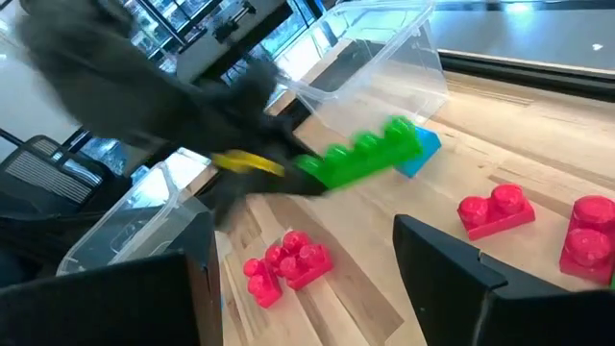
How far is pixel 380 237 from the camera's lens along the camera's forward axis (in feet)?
1.279

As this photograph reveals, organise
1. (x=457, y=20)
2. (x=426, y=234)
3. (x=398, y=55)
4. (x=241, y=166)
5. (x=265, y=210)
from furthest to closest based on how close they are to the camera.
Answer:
(x=457, y=20), (x=265, y=210), (x=398, y=55), (x=241, y=166), (x=426, y=234)

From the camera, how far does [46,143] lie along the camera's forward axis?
7.492ft

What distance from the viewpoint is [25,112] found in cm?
245.9

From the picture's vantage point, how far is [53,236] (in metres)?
0.550

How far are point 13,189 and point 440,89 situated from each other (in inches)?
111.42

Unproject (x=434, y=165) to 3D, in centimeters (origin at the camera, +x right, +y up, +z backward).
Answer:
(16.0, 1.1, -41.1)

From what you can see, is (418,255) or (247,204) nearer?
(418,255)

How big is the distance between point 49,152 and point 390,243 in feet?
9.431

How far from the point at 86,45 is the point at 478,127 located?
0.418 m

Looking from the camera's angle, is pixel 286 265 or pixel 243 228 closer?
pixel 286 265

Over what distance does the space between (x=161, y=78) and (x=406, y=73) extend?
0.302 metres

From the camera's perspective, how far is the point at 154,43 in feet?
10.026

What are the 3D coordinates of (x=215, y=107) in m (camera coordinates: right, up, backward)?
(-0.085, 0.058, -0.269)

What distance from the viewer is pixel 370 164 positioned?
0.288 meters

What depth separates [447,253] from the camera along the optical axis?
0.245 ft

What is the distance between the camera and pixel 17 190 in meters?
2.148
